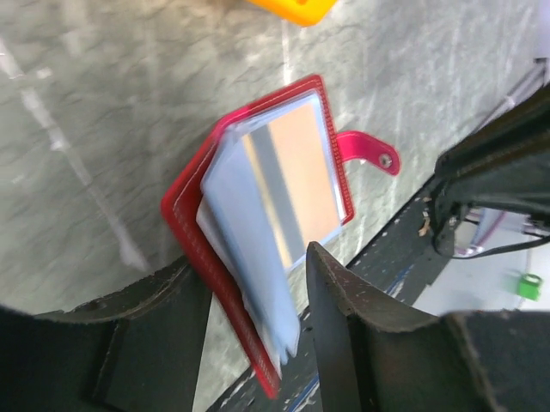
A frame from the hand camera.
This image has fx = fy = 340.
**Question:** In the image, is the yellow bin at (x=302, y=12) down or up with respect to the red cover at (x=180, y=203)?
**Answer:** Up.

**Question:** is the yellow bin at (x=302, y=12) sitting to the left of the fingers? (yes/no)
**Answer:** No.

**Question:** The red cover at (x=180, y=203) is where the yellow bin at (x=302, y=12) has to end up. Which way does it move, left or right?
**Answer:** Left.

